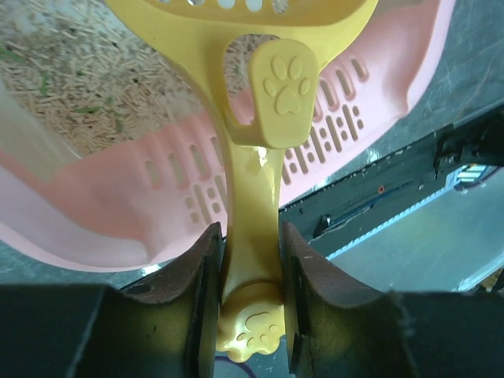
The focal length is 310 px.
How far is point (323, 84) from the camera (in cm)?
17.4
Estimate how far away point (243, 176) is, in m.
0.107
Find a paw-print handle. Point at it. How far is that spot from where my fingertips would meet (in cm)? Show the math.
Where the fingertips would meet: at (252, 230), depth ≈ 14.9 cm
Paw-print handle: at (284, 66), depth ≈ 8.4 cm
Forward = object depth − fingertip depth = 8.4 − 14.9 = -6.5 cm
Right of the fingertips ≈ 1.0 cm
Down from the fingertips ≈ -5.3 cm
Total distance = √(forward² + right² + down²) = √((-6.5)² + 1.0² + (-5.3)²) = 8.4 cm
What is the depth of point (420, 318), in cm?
3.2
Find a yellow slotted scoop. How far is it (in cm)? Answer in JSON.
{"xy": [193, 35], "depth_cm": 8.7}
